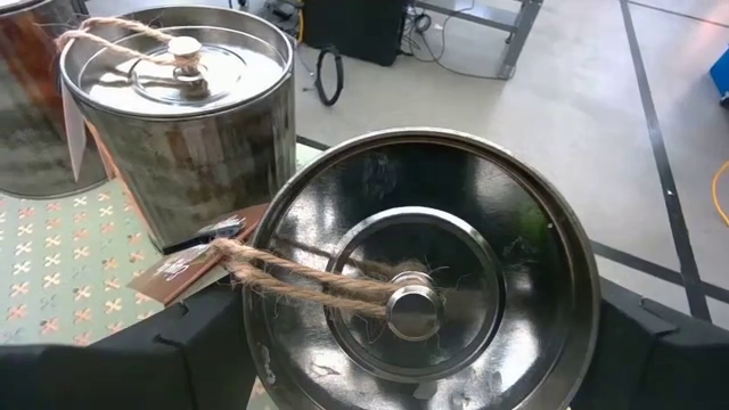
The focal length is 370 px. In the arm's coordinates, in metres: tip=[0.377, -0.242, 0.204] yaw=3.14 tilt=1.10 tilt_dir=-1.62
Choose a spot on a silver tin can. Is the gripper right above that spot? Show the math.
Silver tin can: pixel (37, 174)
Going straight down, the gripper lands at: (397, 272)
Error right in the image ≈ -0.162 m
Error up in the image ≈ 0.071 m
Image right, in the arm's axes = (cos(yaw), sin(yaw)) = (cos(3.14), sin(3.14)) = (-1.000, 0.002)
Image up, in the arm's axes = (-sin(yaw), cos(yaw)) = (-0.002, -1.000)
Move = error right × image right + error up × image up = -0.162 × (-1.000, 0.002) + 0.071 × (-0.002, -1.000) = (0.162, -0.071) m
New position = tip + move = (0.377, -0.242) + (0.162, -0.071) = (0.539, -0.313) m
Distance to move = √(0.162² + (-0.071)²) = 0.177 m
Lined up (within 0.02 m)? 0.177 ≥ 0.02, so no
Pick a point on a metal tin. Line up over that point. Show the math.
Metal tin: pixel (196, 126)
Going straight down, the gripper lands at: (397, 272)
Error right in the image ≈ -0.062 m
Error up in the image ≈ 0.034 m
Image right, in the arm's axes = (cos(yaw), sin(yaw)) = (cos(3.14), sin(3.14)) = (-1.000, 0.002)
Image up, in the arm's axes = (-sin(yaw), cos(yaw)) = (-0.002, -1.000)
Move = error right × image right + error up × image up = -0.062 × (-1.000, 0.002) + 0.034 × (-0.002, -1.000) = (0.062, -0.034) m
New position = tip + move = (0.377, -0.242) + (0.062, -0.034) = (0.439, -0.276) m
Distance to move = √(0.062² + (-0.034)²) = 0.071 m
Already lined up (within 0.02 m)? 0.071 ≥ 0.02, so no
